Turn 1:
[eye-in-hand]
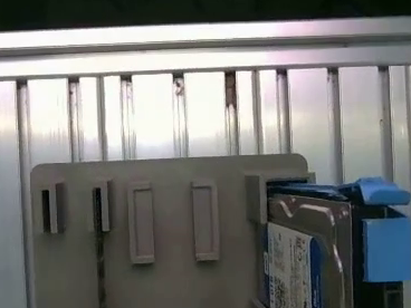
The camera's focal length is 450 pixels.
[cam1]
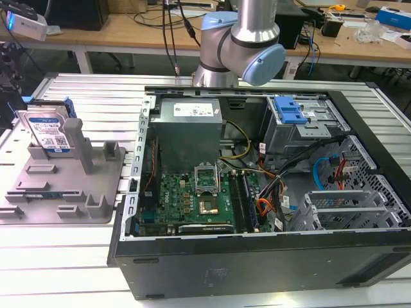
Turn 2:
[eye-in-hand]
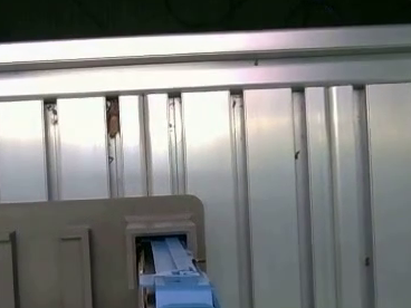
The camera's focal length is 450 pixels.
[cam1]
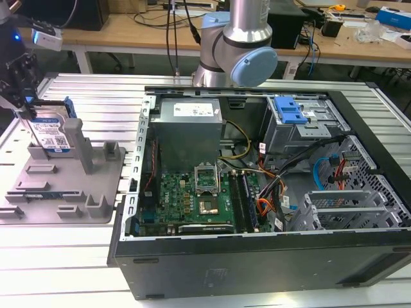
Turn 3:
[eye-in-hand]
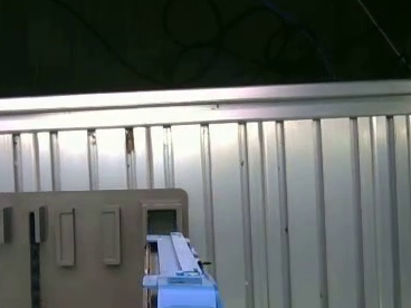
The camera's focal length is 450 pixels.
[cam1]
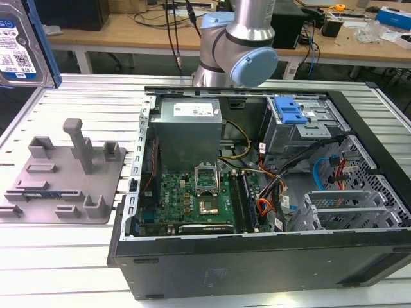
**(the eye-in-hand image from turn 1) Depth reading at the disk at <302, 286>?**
245 millimeters

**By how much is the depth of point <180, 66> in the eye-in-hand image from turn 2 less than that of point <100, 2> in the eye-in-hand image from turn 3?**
1019 millimeters

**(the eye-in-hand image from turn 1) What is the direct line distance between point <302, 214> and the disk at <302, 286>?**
39 millimeters

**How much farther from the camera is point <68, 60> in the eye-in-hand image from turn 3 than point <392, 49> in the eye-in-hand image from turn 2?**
992 millimeters

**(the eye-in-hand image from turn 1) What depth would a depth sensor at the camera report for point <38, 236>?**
316 millimeters

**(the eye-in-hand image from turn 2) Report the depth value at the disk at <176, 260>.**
183 millimeters

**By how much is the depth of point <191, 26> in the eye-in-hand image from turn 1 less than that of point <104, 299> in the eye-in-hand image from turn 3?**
99 millimeters

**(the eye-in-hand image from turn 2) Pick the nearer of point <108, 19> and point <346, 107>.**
point <346, 107>

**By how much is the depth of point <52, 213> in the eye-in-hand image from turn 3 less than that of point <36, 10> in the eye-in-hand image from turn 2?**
665 millimeters

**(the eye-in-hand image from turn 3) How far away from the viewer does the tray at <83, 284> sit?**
443 millimeters

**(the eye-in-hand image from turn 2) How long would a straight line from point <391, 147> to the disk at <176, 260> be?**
184 millimeters

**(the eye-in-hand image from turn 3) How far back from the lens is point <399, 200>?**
498 millimeters

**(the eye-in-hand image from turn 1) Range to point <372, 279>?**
189 millimeters

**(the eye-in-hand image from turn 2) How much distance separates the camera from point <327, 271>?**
295 millimeters

